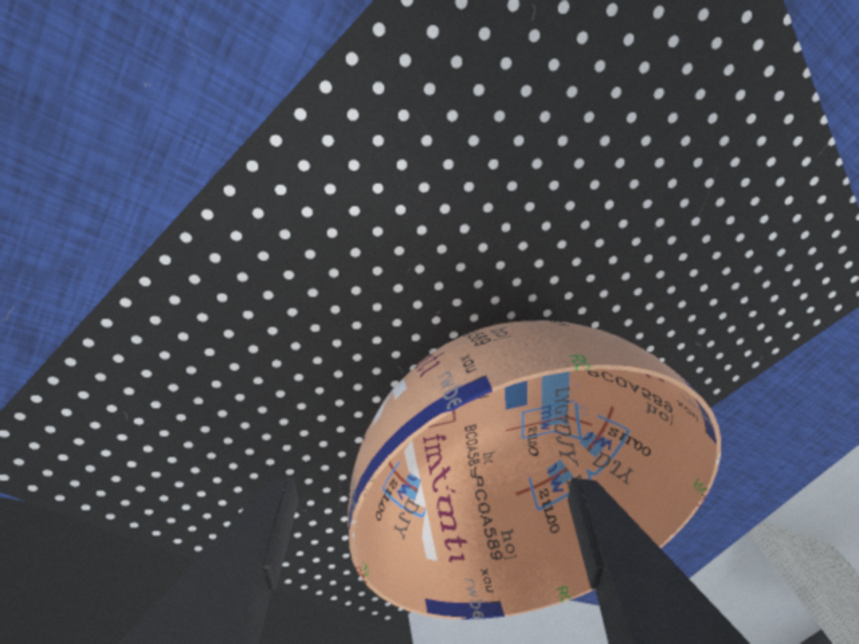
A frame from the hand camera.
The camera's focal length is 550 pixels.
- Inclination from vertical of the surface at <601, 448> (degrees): 36 deg
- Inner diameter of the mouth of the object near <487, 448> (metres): 0.158 metres
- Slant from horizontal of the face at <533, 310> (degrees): 0 deg
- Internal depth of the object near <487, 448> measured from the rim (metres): 0.069 metres
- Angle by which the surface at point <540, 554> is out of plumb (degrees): 16 deg
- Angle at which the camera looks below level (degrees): 54 deg
